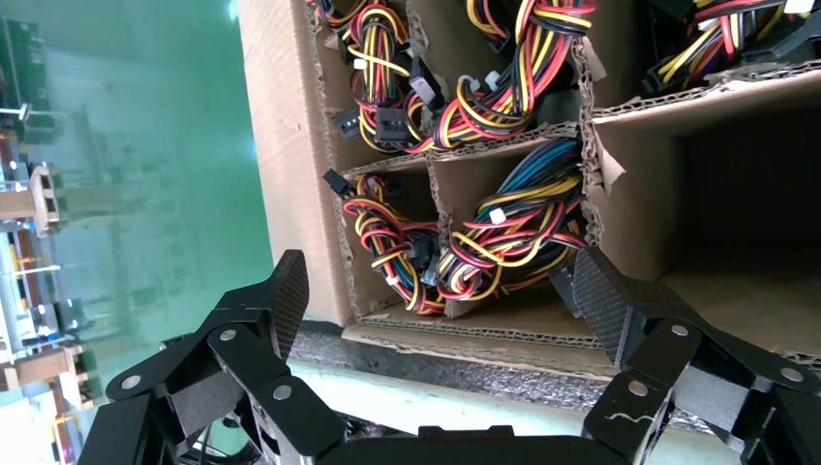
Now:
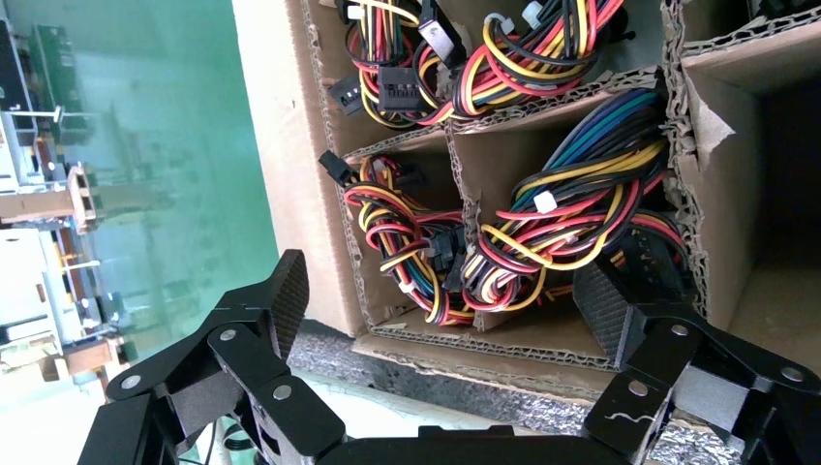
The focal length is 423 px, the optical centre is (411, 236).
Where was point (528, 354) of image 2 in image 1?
[486, 333]
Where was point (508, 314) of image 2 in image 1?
[472, 304]
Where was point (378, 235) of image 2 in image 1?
[370, 238]
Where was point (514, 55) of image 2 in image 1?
[478, 109]
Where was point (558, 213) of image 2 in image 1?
[507, 224]
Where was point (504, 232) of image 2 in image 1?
[469, 237]
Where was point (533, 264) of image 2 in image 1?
[490, 262]
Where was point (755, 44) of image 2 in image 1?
[634, 114]
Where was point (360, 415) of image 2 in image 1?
[349, 395]
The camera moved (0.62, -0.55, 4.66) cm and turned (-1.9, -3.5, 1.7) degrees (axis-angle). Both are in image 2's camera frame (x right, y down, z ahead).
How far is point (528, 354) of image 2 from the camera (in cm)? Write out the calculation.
Match in image 1: (486, 333)
Lens distortion: small
Corrected for the turn = (486, 333) rotated by (1.9, 3.5, -1.7) degrees = (515, 317)
Shift in y = 317 - 354 = -37 px
Pixels from centre = 317 - 236 = 81 px
Depth = (focal length * move down - pixels from centre * move ahead) / shift = (423 * (-0.55) - 81 * 4.66) / (-37) = (-232.65 - 377.46) / (-37) = -610.11 / (-37) = 16.5 cm
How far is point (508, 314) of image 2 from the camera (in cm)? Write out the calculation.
Match in image 1: (472, 304)
Lens distortion: small
Corrected for the turn = (472, 304) rotated by (1.9, 3.5, -1.7) degrees = (500, 288)
Shift in y = 288 - 314 = -26 px
Pixels from centre = 288 - 236 = 52 px
Depth = (focal length * move down - pixels from centre * move ahead) / shift = (423 * (-0.55) - 52 * 4.66) / (-26) = (-232.65 - 242.32) / (-26) = -474.97 / (-26) = 18.3 cm
